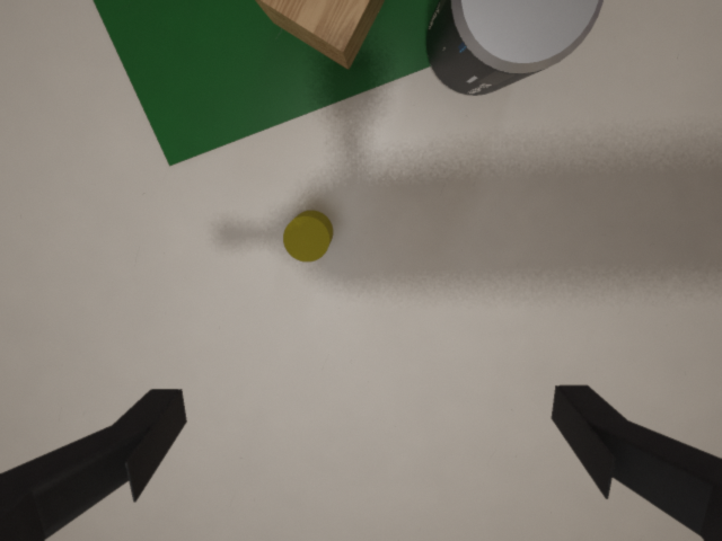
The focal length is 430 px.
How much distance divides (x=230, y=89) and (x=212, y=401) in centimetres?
27.5

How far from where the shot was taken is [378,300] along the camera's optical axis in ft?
1.209

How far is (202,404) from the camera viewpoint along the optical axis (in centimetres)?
40.3

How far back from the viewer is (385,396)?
395mm

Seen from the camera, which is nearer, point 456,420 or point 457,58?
point 457,58

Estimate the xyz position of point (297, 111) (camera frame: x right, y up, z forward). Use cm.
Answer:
(-4.8, 12.1, 32.5)

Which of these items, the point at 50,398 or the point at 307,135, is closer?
the point at 307,135

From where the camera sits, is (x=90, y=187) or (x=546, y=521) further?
(x=546, y=521)

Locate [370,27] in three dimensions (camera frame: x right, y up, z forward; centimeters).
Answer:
(0.7, 17.5, 30.7)

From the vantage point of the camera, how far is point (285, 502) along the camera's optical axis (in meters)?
0.433

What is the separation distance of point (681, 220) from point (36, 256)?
0.536 metres

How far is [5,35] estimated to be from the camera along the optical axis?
0.317 metres

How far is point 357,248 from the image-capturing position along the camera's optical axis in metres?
0.356

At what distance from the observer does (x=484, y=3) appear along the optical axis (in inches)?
8.07

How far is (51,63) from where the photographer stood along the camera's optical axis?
0.322 m

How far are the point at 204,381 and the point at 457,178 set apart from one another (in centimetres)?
28.8

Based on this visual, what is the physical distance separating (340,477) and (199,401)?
0.512 ft
